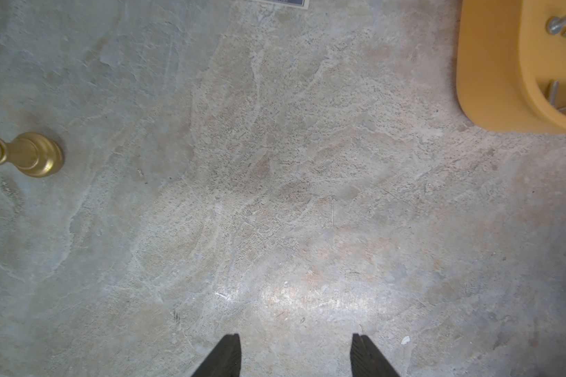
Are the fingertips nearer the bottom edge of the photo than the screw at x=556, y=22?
Yes.
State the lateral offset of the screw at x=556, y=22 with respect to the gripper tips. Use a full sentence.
Compared with the fingertips, the screw at x=556, y=22 sits off to the side by 7.9 inches right.
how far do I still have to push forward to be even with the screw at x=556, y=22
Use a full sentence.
The approach depth from the fingertips to the screw at x=556, y=22 is about 6.4 inches.
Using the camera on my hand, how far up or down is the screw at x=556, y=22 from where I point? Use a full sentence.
The gripper-frame vertical offset from the gripper line to the screw at x=556, y=22 comes out to 5.1 inches up.
